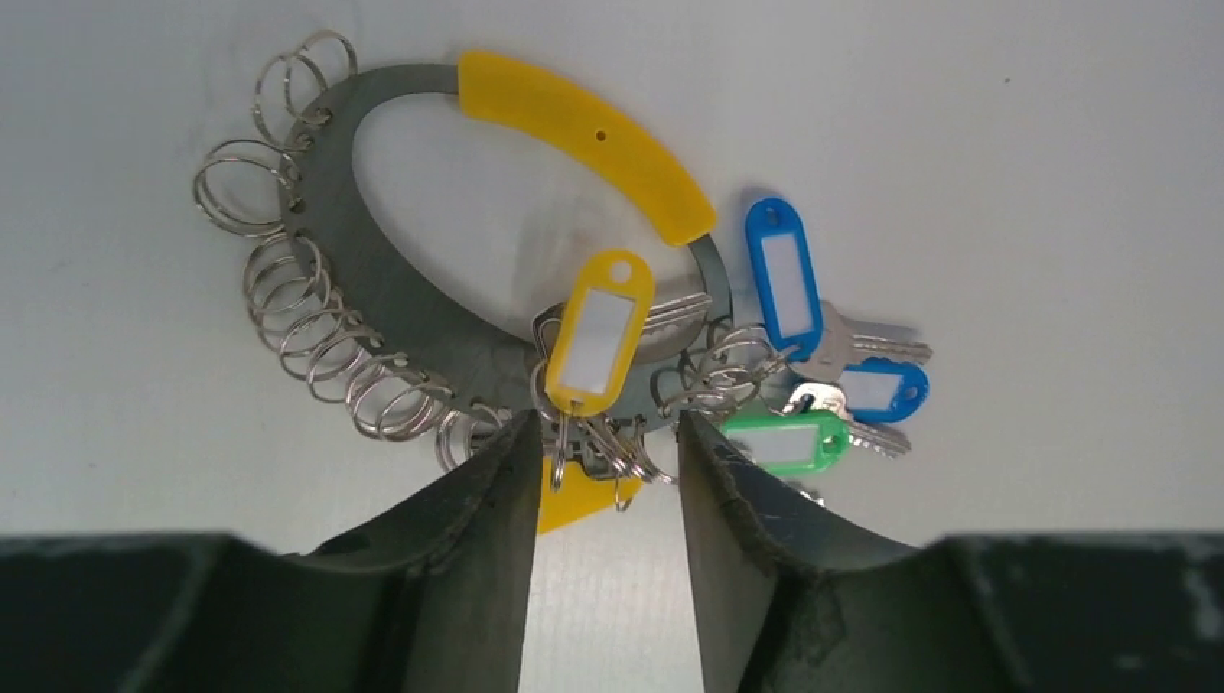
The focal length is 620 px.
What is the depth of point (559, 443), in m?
0.184
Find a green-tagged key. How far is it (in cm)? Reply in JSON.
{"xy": [797, 443], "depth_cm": 20.5}
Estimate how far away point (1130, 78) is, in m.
0.204
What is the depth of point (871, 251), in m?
0.198
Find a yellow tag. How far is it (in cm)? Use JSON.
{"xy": [609, 302], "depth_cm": 17.2}
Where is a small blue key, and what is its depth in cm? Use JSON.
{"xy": [784, 273], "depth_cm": 18.8}
